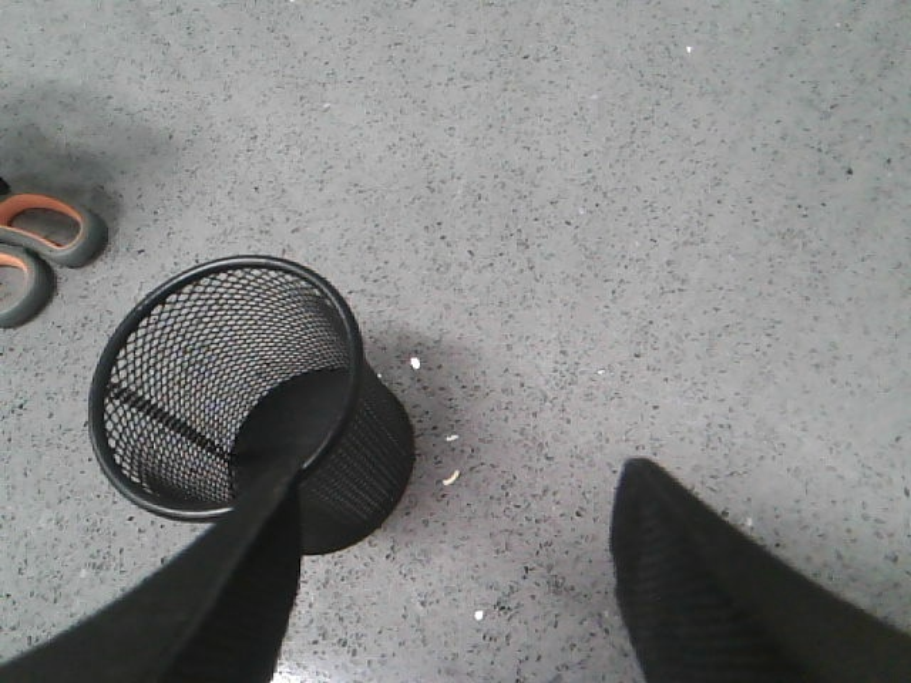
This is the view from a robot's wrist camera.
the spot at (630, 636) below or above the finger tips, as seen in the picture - below
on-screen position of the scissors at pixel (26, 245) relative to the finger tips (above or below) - above
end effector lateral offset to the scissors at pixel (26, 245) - left 23 cm
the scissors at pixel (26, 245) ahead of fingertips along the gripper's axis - 27 cm
